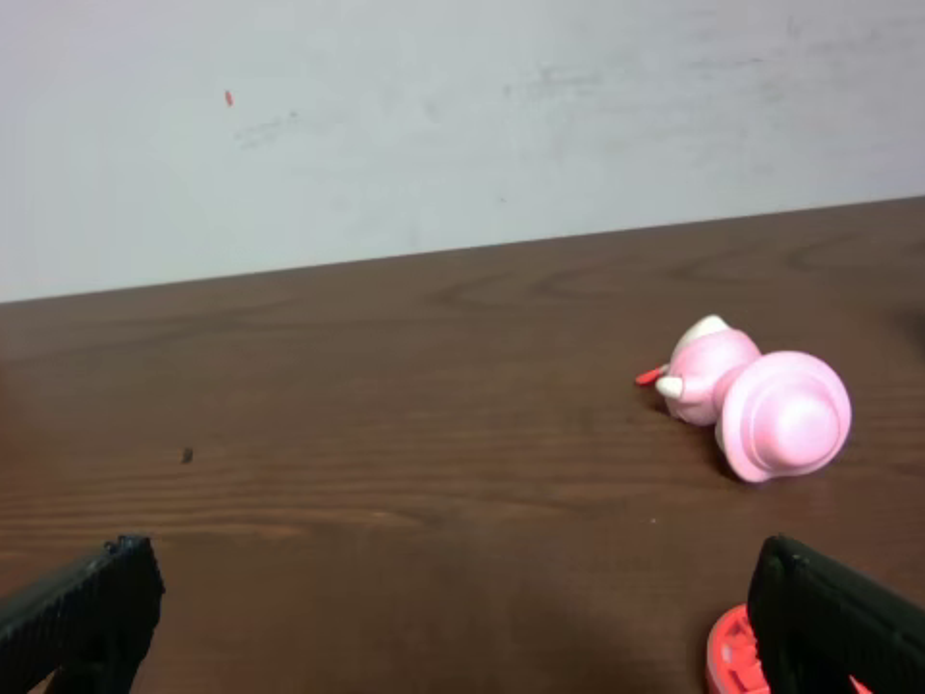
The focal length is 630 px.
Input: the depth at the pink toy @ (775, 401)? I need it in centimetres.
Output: about 29.3 centimetres
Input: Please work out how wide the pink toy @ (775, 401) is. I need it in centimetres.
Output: about 5.5 centimetres
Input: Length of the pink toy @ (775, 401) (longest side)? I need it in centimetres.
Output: about 9.6 centimetres
